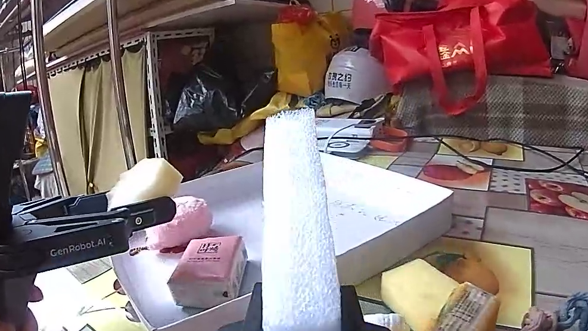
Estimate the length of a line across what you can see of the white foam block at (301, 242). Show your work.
True span ≈ 2.1 cm
Edge pixels: (263, 243), (334, 242)
Span in the image = √((334 - 263)² + (243 - 242)²) = 71 px
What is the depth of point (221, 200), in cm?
46.9
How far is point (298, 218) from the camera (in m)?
0.113
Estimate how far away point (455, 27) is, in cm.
69.4
